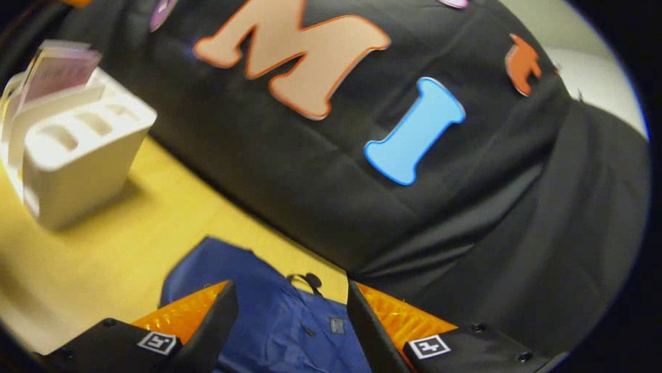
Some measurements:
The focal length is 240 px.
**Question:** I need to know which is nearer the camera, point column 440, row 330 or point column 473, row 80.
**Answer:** point column 440, row 330

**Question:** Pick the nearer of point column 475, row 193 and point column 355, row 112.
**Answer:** point column 355, row 112

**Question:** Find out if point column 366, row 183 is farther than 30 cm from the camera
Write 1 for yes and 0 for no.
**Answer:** 1

